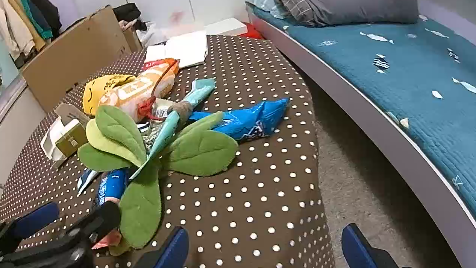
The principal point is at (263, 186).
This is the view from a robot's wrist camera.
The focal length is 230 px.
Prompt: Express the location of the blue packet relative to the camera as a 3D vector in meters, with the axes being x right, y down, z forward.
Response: [-0.010, -0.033, 0.176]

